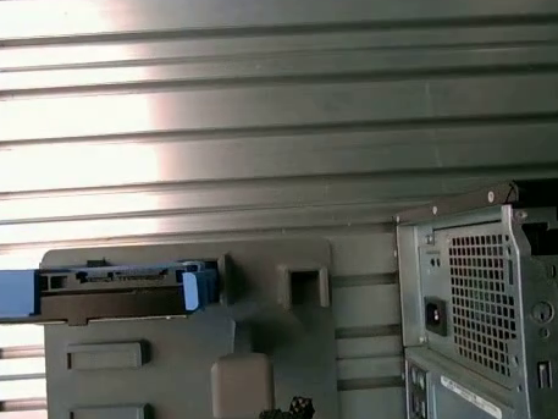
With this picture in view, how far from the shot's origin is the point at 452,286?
0.31 metres

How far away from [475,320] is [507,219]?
87 millimetres

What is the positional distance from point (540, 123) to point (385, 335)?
0.21m

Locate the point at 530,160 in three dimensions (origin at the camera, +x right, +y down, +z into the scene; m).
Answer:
(0.198, -0.038, 0.392)

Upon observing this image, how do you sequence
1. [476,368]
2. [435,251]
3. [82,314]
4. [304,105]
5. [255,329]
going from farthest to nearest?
1. [304,105]
2. [255,329]
3. [435,251]
4. [476,368]
5. [82,314]

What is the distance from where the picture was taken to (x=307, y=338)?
36.2 centimetres

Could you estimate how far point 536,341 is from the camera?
0.673 ft

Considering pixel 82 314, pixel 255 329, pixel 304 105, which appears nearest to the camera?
pixel 82 314

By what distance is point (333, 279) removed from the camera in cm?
37.3

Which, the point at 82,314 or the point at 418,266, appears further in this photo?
the point at 418,266

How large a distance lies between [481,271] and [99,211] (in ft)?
0.89

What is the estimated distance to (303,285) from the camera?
0.35 metres

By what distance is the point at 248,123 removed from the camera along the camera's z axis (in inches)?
14.96

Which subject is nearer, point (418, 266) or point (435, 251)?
point (435, 251)

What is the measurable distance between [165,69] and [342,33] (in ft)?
0.47

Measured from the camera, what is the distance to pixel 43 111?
0.37 meters

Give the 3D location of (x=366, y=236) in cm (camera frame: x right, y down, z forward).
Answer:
(6.8, 2.1, 37.8)

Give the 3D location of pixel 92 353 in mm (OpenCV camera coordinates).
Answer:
(-137, 105, 340)

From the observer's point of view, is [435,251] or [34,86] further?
[34,86]

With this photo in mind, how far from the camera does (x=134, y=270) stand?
0.708 feet

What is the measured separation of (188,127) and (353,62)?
13.9 centimetres

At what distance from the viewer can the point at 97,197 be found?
36.7 cm
